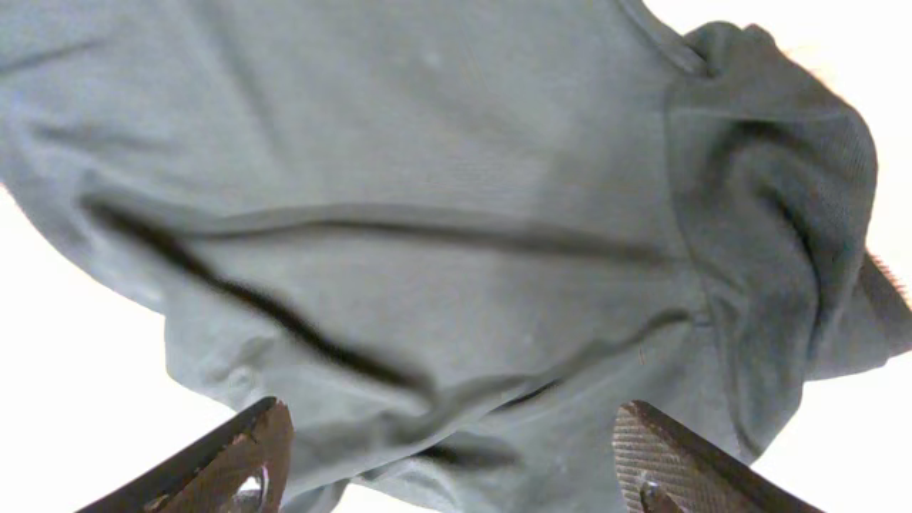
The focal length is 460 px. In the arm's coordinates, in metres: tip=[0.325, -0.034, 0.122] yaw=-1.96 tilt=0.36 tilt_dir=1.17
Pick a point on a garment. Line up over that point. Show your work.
Garment: at (476, 218)
Where the gripper would land: (558, 218)
Offset right in the picture: about -0.039 m
Offset up in the picture: about -0.006 m
Picture right, in the arm's axes = (cos(yaw), sin(yaw)) = (cos(-1.96), sin(-1.96)) = (-0.379, -0.925)
Picture up, in the arm's axes = (-sin(yaw), cos(yaw)) = (0.925, -0.379)
Move = offset right * picture right + offset up * picture up = -0.039 * (-0.379, -0.925) + (-0.006) * (0.925, -0.379) = (0.009, 0.038) m
Target = tip + move = (0.325, -0.034) + (0.009, 0.038) = (0.334, 0.004) m
Length of the move = sqrt(0.009^2 + 0.038^2) = 0.039 m
Lined up before the move (within 0.02 m)? 0.039 >= 0.02, so no
